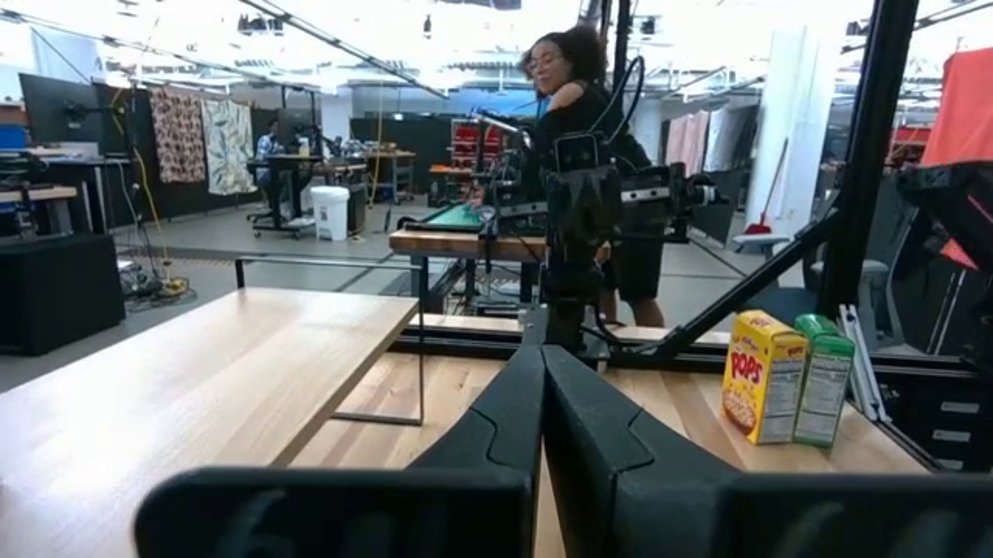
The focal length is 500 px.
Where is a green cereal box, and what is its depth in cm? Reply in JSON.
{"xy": [832, 347], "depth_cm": 51.3}
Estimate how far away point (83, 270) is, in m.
2.848
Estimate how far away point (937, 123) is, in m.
2.765
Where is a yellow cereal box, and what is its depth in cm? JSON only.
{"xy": [767, 349], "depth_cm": 52.3}
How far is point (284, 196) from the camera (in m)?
5.338
